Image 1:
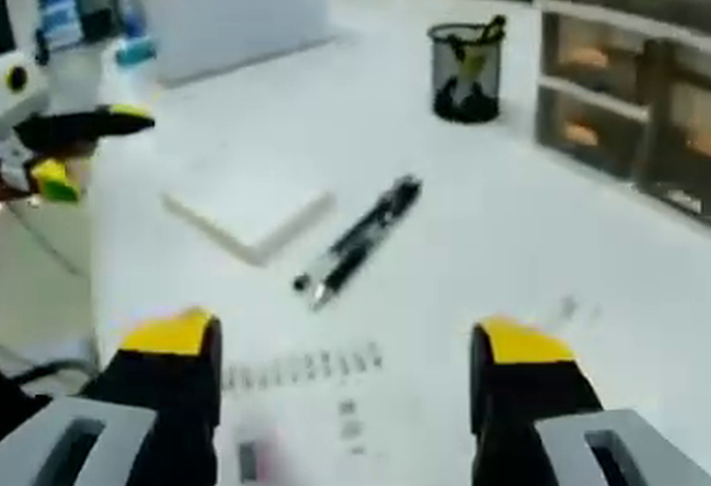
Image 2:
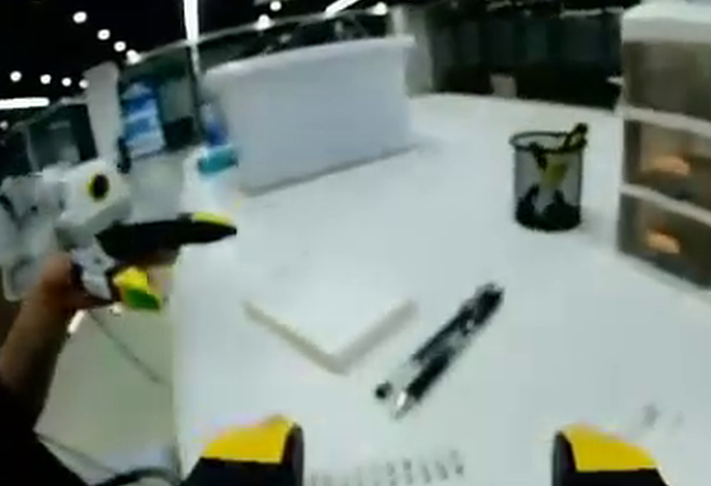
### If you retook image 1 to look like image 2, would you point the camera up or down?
Up.

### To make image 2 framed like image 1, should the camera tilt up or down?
Down.

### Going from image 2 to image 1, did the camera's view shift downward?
Yes.

